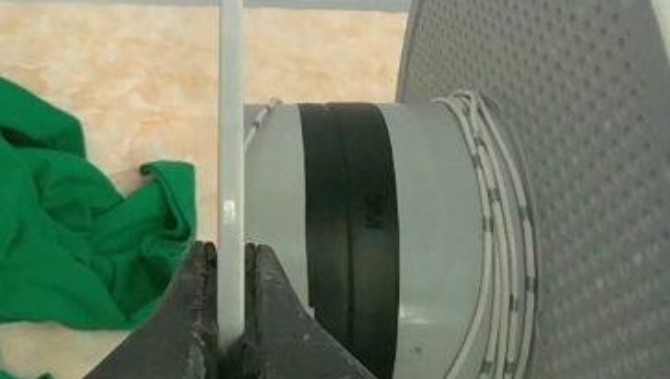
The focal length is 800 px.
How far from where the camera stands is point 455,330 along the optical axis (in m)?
0.162

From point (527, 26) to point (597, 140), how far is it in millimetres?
35

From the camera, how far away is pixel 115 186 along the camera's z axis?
58.7cm

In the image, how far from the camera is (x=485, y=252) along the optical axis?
161mm

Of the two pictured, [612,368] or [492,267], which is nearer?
[612,368]

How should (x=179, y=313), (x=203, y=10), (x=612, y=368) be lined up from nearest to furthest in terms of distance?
(x=179, y=313)
(x=612, y=368)
(x=203, y=10)

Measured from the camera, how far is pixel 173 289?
11.5 centimetres

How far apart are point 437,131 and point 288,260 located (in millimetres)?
45

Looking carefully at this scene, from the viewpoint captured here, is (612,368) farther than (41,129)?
No

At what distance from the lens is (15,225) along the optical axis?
1.565ft

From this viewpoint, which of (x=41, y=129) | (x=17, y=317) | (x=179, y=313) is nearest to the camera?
(x=179, y=313)

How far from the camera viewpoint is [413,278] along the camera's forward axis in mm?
160

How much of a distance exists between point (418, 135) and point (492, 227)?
25mm

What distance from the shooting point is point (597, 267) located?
5.40 inches

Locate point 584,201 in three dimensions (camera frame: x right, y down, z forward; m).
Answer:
(0.042, 0.002, 0.141)

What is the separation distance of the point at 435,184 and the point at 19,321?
0.393 metres

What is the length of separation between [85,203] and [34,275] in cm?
7.0

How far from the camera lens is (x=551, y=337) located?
15.4 cm

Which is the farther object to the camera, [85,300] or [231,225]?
[85,300]

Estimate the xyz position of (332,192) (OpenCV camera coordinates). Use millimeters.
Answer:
(-1, 0, 160)

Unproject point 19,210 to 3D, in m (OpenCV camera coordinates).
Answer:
(-0.200, 0.014, 0.483)

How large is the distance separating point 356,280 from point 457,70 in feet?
0.215

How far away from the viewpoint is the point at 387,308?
0.159 meters
